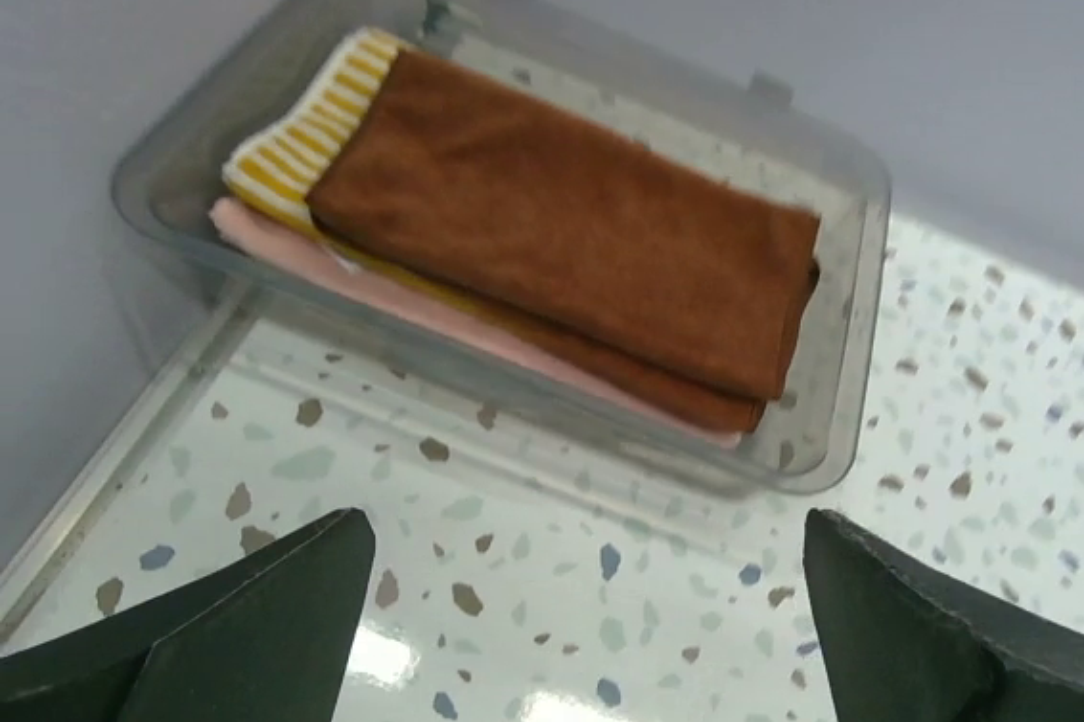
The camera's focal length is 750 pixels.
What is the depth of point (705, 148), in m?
0.605
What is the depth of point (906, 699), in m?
0.097
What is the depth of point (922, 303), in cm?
61.9
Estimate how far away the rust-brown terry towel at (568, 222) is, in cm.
46.6
